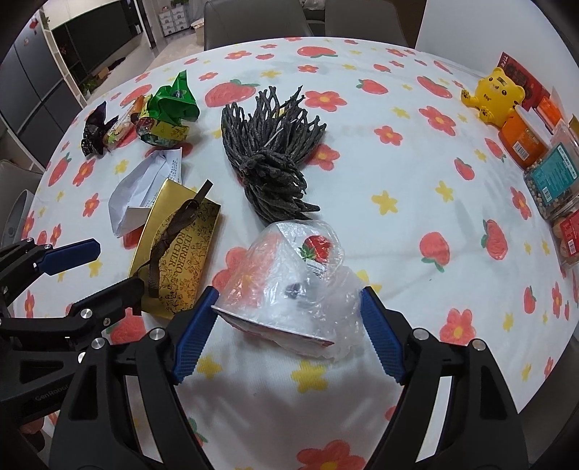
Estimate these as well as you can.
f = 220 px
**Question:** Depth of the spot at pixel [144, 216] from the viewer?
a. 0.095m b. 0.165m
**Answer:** b. 0.165m

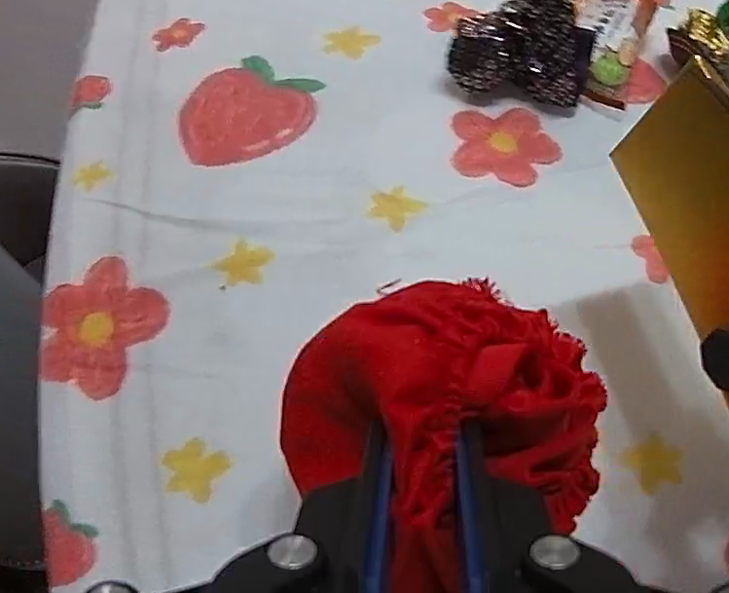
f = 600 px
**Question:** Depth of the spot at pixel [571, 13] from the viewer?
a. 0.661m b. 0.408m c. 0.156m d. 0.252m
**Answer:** d. 0.252m

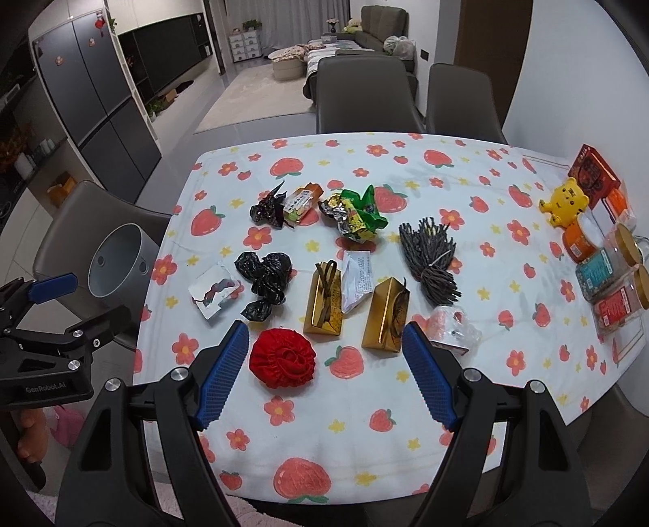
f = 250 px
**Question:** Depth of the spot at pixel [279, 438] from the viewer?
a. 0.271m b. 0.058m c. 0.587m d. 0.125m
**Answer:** a. 0.271m

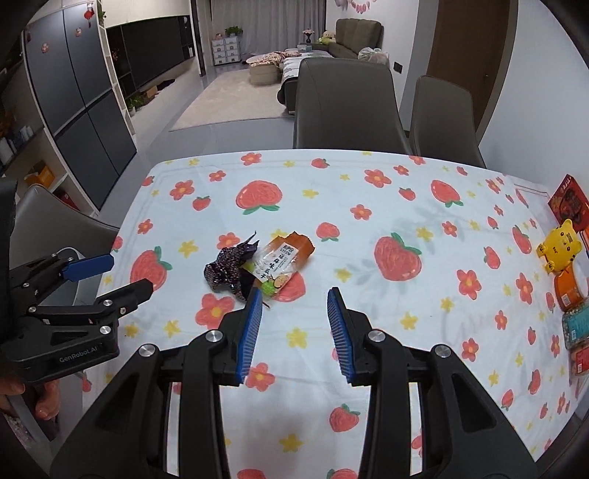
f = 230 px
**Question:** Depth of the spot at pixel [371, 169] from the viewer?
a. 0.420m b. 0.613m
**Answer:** a. 0.420m

